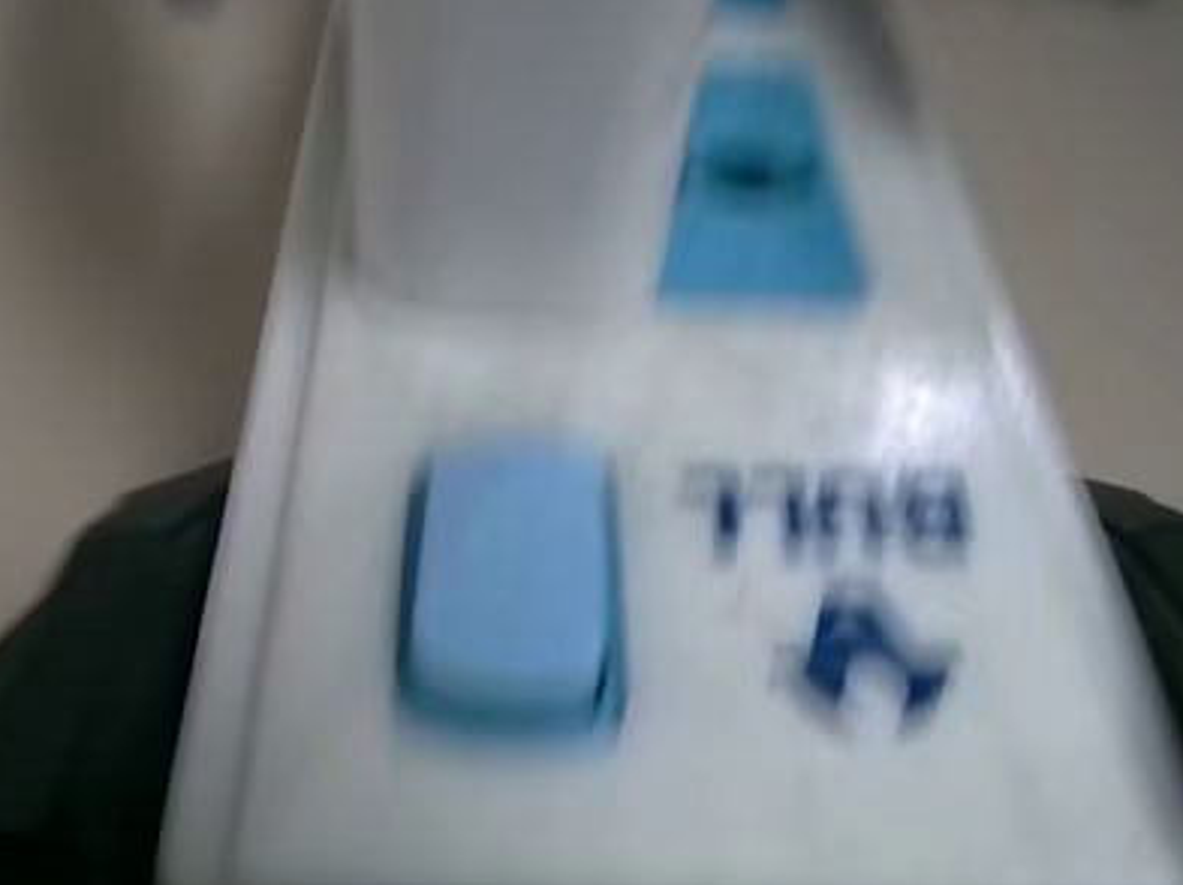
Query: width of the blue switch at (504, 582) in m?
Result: 0.012 metres
